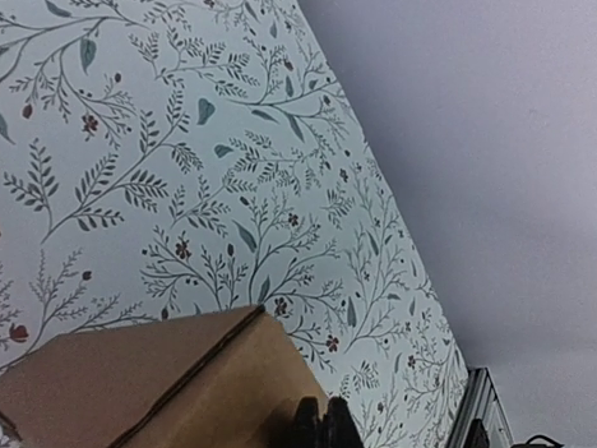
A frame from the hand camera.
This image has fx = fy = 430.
**Compared to the spot at pixel (264, 411), how much farther from the lens is the spot at pixel (35, 73)?**
15.2 cm

**The spot at pixel (477, 225) or the spot at pixel (55, 3), which one's closer?**
The spot at pixel (55, 3)

**camera to the spot at pixel (578, 298) distance pls**
58.3 cm

**From the camera, how far is the spot at pixel (15, 313)?**
20.7 cm

**What's the depth to the spot at pixel (495, 289)?**
65.1 cm

